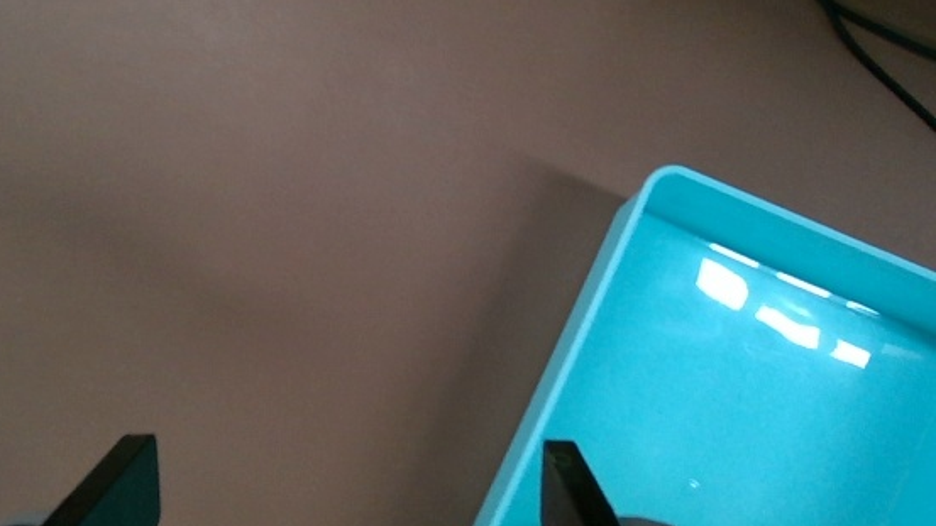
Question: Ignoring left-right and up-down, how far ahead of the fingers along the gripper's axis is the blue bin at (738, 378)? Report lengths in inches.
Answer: 9.1

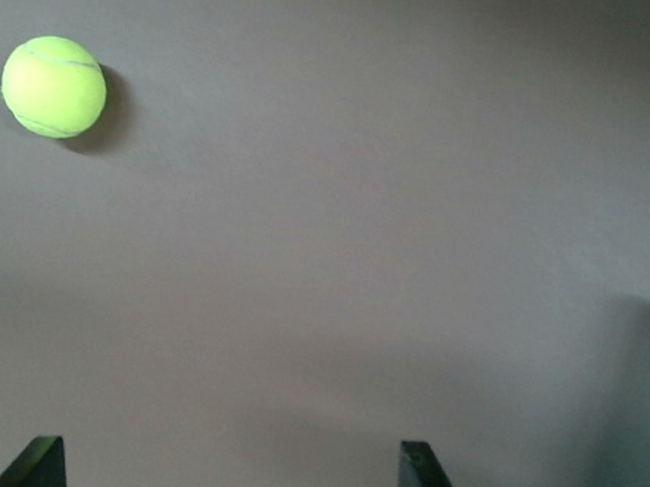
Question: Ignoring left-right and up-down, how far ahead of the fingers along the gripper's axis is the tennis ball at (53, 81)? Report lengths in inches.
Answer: 8.6

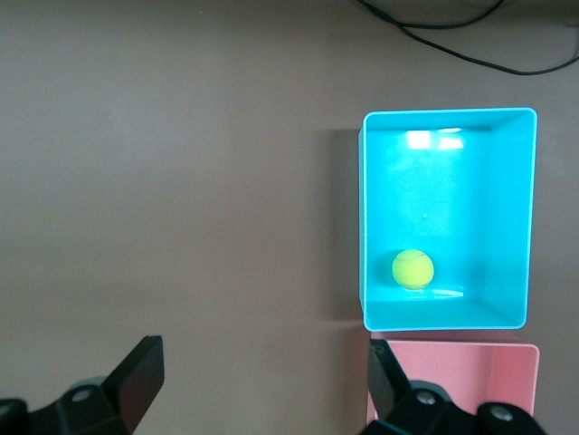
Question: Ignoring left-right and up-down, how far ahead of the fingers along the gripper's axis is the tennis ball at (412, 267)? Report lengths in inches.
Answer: 15.2

